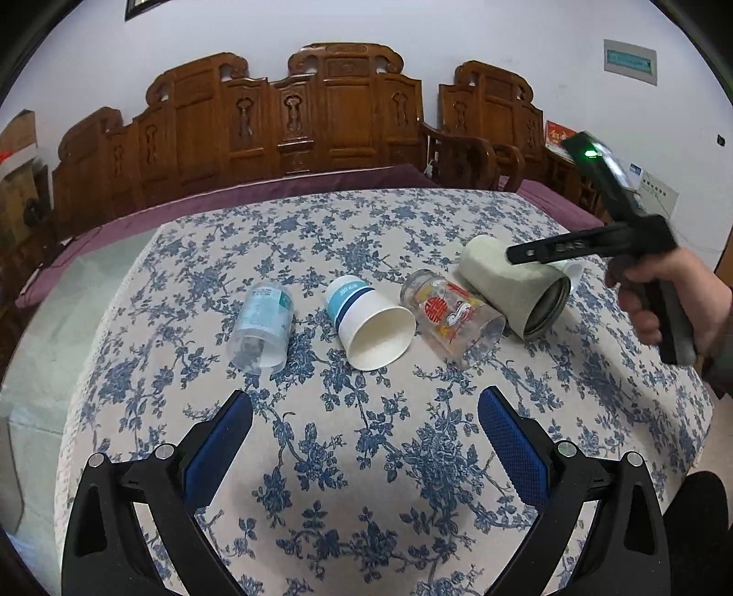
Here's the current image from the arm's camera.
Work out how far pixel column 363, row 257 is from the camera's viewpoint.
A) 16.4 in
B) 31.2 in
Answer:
A
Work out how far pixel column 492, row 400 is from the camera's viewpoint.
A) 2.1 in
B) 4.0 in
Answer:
B
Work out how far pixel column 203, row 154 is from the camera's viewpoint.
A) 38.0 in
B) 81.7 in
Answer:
A
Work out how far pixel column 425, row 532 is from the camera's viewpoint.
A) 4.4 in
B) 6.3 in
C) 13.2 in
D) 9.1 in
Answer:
B
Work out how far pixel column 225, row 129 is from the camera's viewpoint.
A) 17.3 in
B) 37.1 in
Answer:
B
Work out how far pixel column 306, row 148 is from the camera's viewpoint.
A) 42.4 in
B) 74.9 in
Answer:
A
